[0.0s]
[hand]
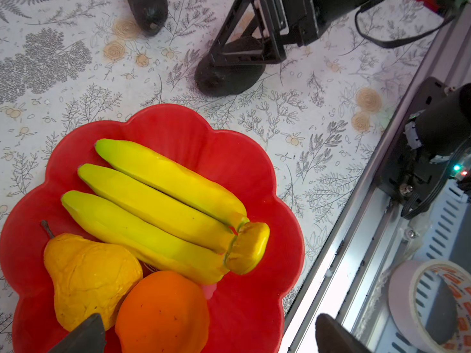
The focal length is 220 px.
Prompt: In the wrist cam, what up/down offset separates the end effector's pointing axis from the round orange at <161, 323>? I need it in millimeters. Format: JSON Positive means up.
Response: {"up_mm": -55}

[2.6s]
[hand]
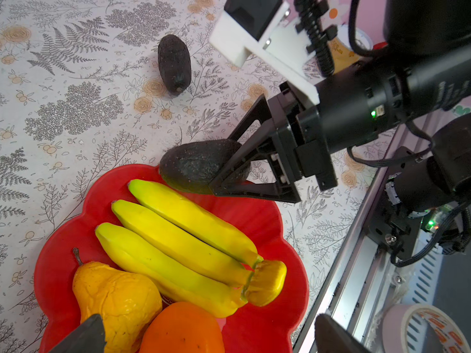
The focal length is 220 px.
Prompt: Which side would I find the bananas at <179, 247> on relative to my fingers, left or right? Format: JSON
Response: {"result": "left"}

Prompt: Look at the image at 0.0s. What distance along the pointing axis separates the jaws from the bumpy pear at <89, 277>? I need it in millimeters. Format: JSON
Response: {"result_mm": 57}

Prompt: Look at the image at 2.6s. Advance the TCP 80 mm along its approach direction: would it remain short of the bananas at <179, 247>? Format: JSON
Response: {"result": true}

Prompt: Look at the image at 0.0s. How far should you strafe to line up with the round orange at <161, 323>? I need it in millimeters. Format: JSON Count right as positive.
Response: {"right_mm": -38}

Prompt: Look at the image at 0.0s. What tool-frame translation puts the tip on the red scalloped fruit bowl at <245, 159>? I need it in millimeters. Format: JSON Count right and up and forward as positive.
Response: {"right_mm": 30, "up_mm": 20, "forward_mm": 148}

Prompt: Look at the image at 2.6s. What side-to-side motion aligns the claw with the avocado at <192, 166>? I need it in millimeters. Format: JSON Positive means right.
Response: {"right_mm": -23}

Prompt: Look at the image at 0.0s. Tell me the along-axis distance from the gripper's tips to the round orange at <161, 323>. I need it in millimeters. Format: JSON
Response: {"result_mm": 35}

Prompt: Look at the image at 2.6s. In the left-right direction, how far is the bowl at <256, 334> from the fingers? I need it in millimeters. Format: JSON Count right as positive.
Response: {"right_mm": 41}

